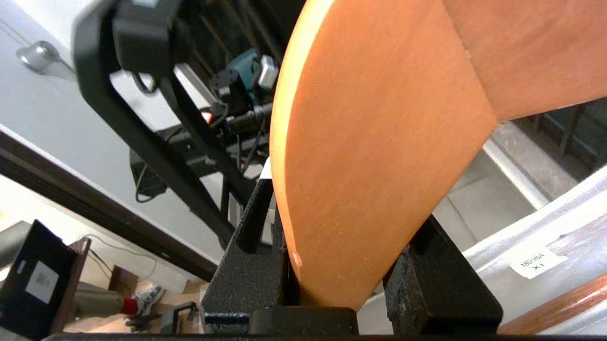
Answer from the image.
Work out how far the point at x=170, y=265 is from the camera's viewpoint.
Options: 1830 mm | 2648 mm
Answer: 1830 mm
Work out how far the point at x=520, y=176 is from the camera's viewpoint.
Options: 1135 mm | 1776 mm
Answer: 1135 mm
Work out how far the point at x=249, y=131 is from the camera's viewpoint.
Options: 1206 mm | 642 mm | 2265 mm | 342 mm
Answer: 642 mm
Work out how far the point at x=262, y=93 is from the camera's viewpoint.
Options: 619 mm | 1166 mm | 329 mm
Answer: 619 mm
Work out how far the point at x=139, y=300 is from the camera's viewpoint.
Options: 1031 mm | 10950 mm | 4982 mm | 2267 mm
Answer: 2267 mm
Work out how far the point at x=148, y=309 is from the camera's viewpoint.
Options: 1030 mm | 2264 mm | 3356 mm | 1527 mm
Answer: 2264 mm
